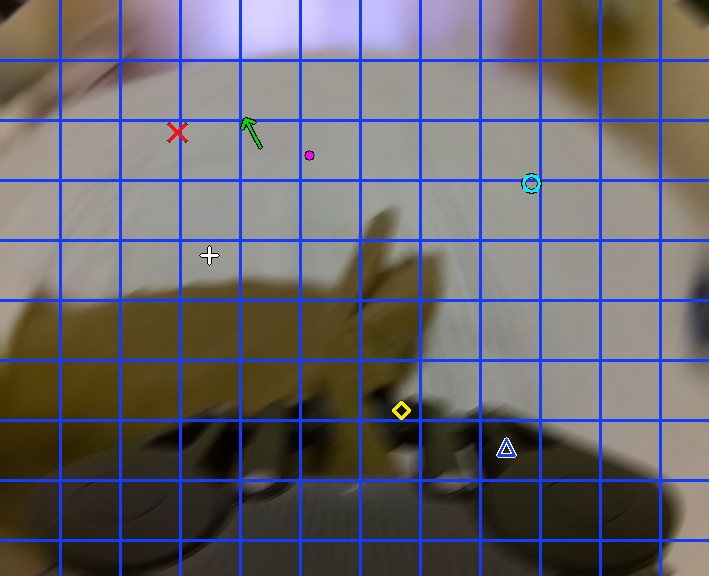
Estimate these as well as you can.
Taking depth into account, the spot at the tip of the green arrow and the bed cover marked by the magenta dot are 6 inches apart.
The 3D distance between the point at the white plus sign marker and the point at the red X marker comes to 11 inches.
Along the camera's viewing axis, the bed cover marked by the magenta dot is 12 inches out.
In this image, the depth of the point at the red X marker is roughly 15 inches.
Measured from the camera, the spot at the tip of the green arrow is 15 inches away.
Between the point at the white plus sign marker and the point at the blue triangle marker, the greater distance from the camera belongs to the point at the white plus sign marker.
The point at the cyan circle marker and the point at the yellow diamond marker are 12 inches apart.
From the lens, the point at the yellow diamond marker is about 4 inches away.
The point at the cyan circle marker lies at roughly 12 inches from the camera.
